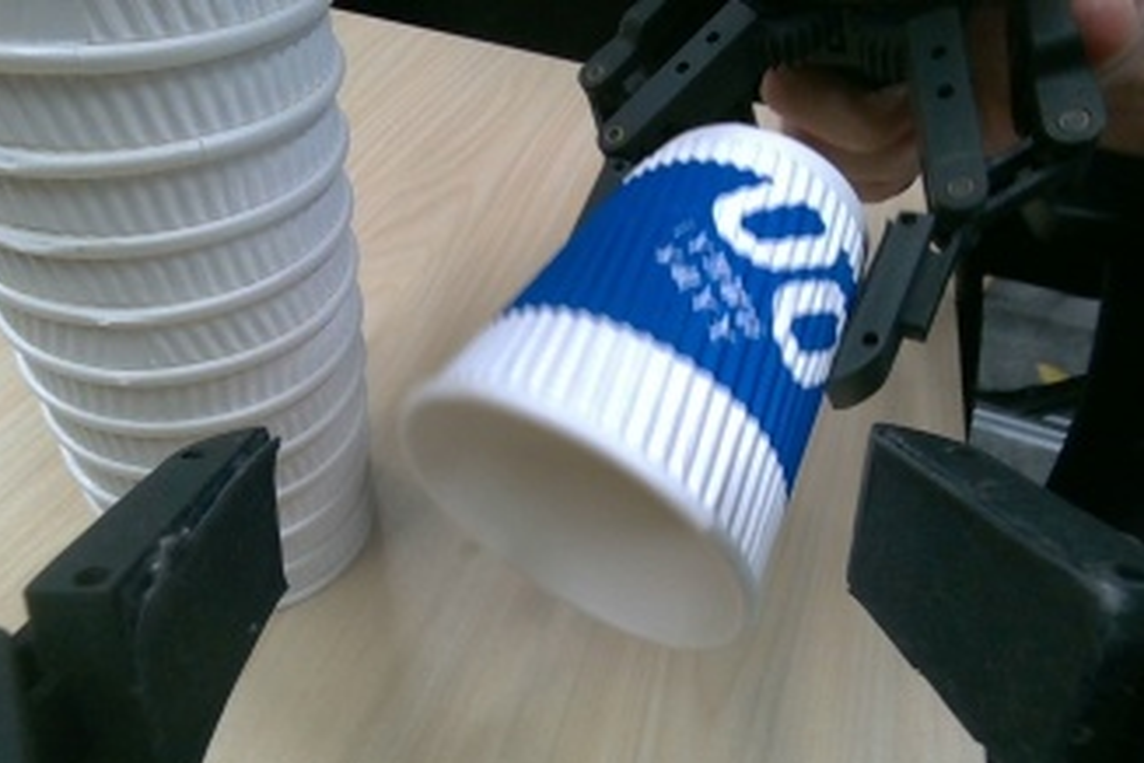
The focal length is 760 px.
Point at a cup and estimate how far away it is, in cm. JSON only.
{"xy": [610, 428], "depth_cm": 11.5}
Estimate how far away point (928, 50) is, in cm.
16.2
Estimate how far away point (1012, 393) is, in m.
1.241
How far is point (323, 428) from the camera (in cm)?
18.0
